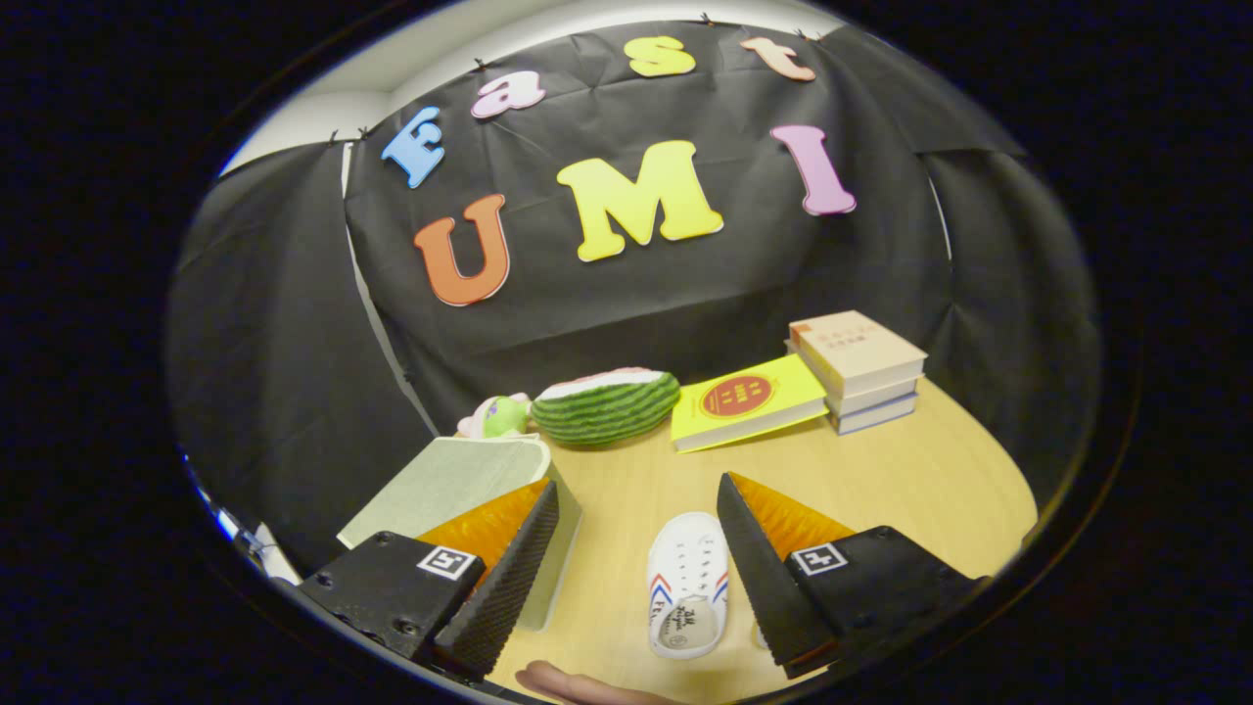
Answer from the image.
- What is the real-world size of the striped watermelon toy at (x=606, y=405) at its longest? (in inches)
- 11.8 in
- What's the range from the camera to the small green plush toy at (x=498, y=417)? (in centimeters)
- 64.1 cm
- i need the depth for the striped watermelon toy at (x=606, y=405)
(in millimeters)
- 574 mm
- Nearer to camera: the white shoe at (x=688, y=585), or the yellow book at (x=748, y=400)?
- The white shoe
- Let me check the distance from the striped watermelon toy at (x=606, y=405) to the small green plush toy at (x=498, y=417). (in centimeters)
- 25.6 cm
